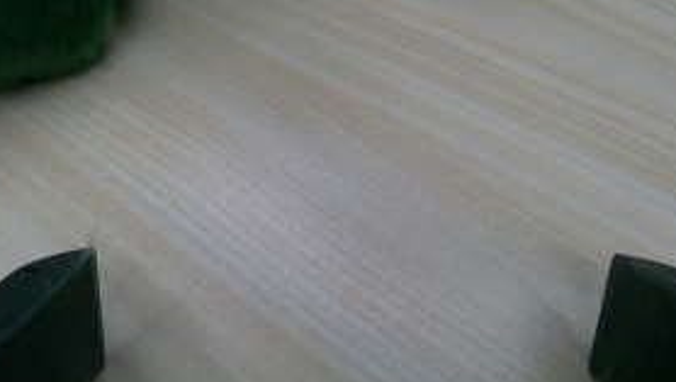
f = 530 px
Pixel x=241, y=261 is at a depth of 0.107 m.
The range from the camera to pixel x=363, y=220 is 0.114 m.
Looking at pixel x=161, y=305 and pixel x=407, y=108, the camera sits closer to pixel x=161, y=305.
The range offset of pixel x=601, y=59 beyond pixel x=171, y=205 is 0.031 m.
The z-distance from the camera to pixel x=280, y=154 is 0.122 m.
